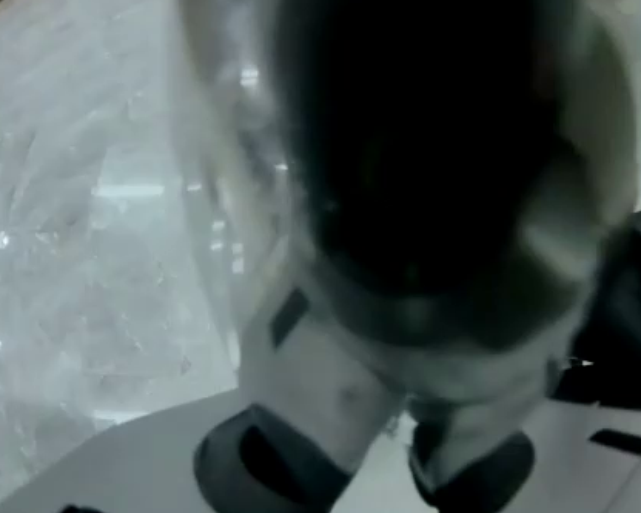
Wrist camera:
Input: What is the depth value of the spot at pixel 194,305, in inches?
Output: approximately 23.7 inches
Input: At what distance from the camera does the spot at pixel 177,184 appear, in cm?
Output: approximately 65.5 centimeters
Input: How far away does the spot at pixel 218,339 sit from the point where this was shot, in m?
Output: approximately 0.600 meters
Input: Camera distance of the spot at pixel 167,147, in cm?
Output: approximately 66.6 centimeters
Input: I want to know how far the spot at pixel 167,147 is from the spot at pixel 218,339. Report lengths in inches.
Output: approximately 24.3 inches
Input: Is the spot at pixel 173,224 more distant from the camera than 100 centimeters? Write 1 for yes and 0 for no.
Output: 0
